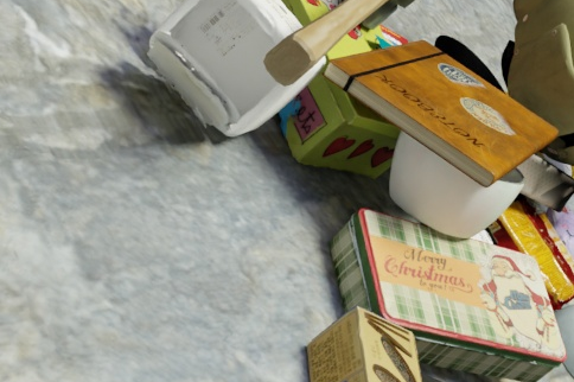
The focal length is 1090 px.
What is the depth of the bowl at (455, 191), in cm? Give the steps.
Opposite edges: (391, 161), (513, 202)
Physical size: about 10.9 cm
Size in the image = sqrt((513 - 391)^2 + (202 - 161)^2) = 129 px
Depth = focal length * physical size / size in the image = 1090 * 10.9 / 129 = 92.1 cm
